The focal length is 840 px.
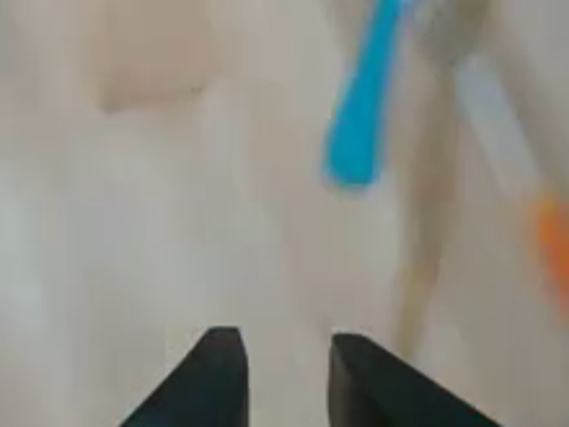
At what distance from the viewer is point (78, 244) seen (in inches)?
10.18

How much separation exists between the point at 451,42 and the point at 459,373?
0.12 meters

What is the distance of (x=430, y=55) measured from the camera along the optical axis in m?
0.32

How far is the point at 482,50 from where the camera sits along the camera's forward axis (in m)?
0.33

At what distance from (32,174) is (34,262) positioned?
27 mm

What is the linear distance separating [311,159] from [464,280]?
74 millimetres

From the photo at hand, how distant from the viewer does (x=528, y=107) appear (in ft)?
1.10

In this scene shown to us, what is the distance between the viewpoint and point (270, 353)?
0.917ft

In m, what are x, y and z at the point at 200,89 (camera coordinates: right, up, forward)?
(-0.029, 0.042, 0.282)

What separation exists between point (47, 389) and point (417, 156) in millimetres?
155

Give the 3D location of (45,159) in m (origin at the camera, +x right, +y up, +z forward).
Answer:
(-0.075, 0.017, 0.257)

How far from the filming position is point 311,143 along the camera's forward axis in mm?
296

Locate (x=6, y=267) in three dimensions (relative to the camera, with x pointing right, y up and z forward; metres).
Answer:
(-0.085, -0.016, 0.248)

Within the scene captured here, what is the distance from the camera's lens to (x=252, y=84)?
290 millimetres

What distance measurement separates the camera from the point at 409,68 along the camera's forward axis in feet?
1.04

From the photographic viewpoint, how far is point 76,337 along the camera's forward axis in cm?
25.5

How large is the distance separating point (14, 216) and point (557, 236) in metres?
0.20

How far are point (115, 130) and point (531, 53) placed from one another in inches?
6.75
